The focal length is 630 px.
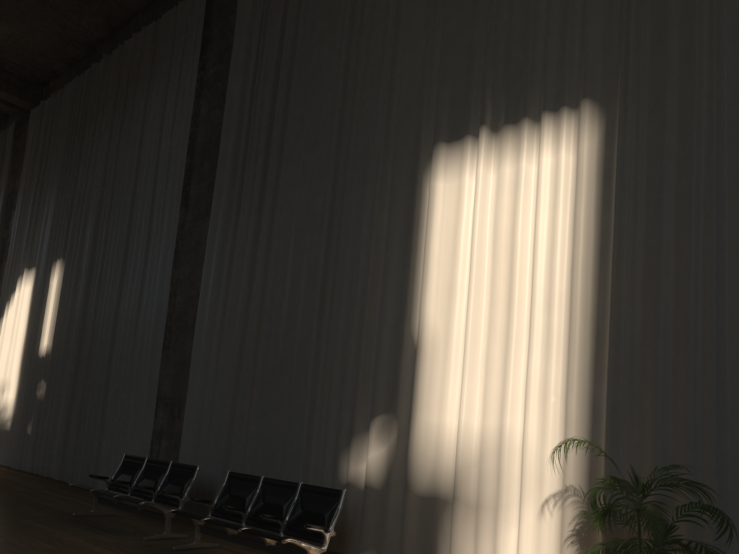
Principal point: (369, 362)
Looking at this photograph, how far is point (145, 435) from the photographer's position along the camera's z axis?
981cm

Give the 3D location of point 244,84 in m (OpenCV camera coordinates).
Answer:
(-1.86, -4.14, 9.41)

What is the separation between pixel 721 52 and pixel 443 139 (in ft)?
8.51

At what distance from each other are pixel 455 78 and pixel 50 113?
11889mm

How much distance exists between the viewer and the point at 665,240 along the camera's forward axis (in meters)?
4.94

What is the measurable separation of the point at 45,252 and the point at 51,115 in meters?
3.44

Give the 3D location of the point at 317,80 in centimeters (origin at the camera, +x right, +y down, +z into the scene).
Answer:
(-67, -365, 821)

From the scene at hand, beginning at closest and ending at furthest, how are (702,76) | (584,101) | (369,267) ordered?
(702,76), (584,101), (369,267)

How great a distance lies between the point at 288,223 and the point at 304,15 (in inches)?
118

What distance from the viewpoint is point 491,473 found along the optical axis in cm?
568

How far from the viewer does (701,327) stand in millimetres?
4685

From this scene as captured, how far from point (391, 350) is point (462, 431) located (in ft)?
4.24

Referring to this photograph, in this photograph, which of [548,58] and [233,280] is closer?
[548,58]

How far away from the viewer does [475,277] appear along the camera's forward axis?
19.8 feet

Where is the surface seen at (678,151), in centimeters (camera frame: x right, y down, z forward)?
(245, -167, 502)

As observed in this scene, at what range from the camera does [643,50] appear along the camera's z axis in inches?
210

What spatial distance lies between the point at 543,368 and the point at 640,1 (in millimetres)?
3225

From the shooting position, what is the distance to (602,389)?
5.14 m

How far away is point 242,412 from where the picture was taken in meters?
8.25

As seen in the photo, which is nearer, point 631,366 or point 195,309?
point 631,366

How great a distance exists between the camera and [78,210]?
507 inches

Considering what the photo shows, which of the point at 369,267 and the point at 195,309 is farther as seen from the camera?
the point at 195,309

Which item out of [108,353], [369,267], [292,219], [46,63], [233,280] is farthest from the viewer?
[46,63]
